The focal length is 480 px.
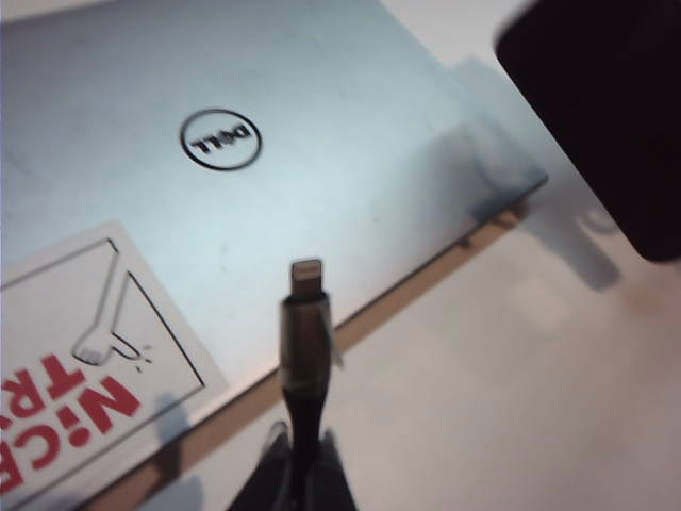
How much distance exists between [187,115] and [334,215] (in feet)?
0.30

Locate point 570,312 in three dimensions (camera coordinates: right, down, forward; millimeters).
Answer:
(126, 32, 277)

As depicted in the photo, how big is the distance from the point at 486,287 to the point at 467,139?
92mm

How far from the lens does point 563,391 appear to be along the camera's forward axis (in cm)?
25.2

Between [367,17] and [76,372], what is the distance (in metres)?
0.28

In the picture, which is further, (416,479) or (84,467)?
(416,479)

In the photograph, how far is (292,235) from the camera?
0.23m

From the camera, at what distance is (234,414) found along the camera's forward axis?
20.4 centimetres

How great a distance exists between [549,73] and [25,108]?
0.860ft

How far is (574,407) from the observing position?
0.25 m

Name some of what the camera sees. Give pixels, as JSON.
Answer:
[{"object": "limp charging cable", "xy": [306, 340]}]

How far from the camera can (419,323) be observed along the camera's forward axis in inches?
9.78

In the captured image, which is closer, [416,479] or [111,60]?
[416,479]

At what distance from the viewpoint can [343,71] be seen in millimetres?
295

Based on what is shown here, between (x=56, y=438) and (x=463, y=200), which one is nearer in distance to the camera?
(x=56, y=438)

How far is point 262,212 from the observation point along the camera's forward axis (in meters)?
0.23

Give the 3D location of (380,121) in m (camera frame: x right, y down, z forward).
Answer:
(0.018, -0.079, 0.283)

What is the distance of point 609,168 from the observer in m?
0.26
